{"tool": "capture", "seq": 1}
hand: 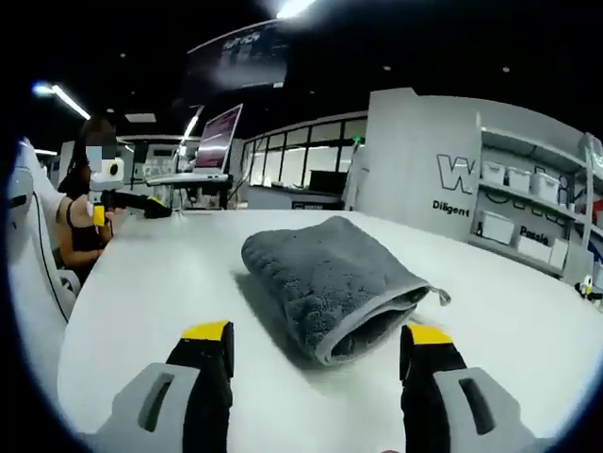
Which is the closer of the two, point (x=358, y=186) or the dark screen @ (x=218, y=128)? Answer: dark screen @ (x=218, y=128)
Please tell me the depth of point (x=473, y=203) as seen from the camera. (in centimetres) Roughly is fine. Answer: 145
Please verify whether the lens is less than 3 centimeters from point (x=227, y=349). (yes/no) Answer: no
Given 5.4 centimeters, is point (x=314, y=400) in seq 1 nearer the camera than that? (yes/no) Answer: no
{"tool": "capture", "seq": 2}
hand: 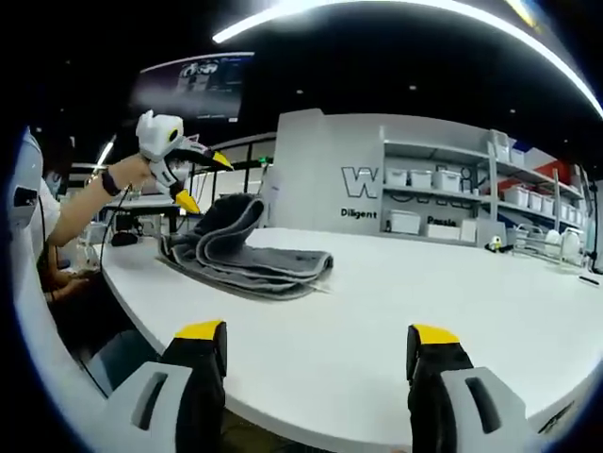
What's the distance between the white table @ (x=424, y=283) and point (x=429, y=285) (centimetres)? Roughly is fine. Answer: 1
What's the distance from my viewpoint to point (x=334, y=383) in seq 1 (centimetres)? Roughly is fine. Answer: 12
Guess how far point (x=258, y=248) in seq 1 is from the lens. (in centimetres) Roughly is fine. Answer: 22
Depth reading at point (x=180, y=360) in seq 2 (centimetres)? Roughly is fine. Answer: 6
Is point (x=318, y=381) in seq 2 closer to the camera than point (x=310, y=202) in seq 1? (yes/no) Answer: yes
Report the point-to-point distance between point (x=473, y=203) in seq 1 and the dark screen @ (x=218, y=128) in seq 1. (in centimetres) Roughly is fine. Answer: 210
